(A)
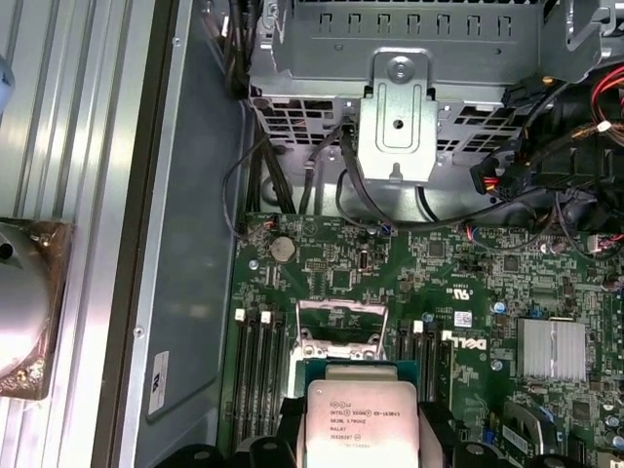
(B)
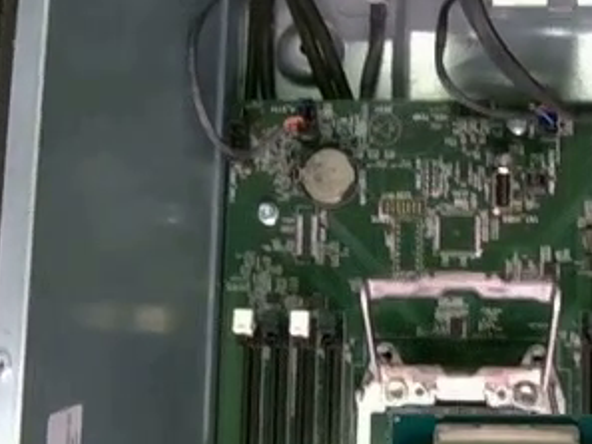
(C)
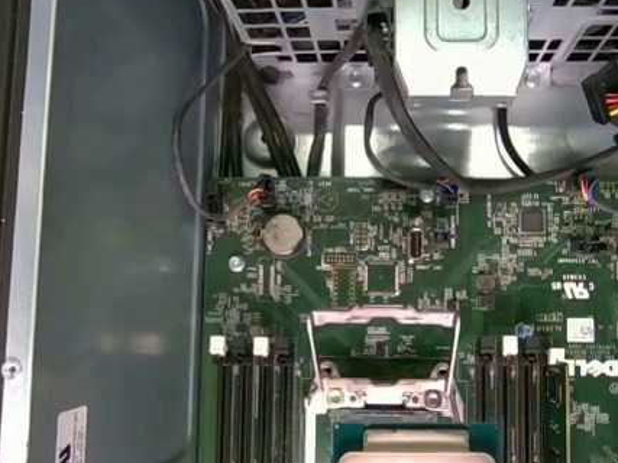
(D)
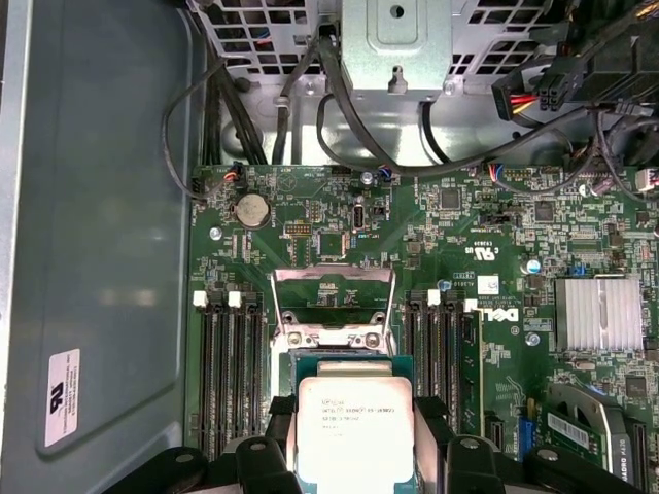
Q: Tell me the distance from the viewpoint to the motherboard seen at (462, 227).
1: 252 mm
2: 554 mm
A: 1
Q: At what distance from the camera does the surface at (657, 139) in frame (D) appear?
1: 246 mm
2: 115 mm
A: 1
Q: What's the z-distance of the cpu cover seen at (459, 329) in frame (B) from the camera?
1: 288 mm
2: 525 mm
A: 1
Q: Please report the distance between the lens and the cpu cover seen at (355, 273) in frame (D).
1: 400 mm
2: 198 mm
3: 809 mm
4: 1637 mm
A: 2
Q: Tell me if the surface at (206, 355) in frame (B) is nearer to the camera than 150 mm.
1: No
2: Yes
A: 1
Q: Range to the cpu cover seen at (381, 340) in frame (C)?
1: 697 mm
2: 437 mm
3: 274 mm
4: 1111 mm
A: 3
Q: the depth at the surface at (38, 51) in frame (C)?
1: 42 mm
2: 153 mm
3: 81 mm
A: 2
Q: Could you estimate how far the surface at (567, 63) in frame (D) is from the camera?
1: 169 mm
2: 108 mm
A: 1
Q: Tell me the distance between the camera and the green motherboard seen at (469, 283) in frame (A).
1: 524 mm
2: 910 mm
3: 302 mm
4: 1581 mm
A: 3
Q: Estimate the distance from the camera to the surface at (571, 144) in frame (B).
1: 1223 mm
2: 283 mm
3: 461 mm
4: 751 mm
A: 2
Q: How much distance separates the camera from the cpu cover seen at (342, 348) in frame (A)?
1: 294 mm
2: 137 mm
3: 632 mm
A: 1
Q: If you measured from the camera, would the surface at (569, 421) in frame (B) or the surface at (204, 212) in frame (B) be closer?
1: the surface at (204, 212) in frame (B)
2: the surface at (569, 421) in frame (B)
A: 2
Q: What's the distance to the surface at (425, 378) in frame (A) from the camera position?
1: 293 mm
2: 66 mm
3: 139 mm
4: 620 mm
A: 1
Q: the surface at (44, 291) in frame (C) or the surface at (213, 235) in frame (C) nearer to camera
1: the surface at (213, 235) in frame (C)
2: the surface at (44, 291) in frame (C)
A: 2
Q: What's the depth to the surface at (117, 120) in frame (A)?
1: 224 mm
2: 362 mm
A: 2
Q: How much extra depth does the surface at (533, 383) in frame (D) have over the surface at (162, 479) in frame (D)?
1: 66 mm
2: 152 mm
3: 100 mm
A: 2
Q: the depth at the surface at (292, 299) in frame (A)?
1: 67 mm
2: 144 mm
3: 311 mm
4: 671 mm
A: 3
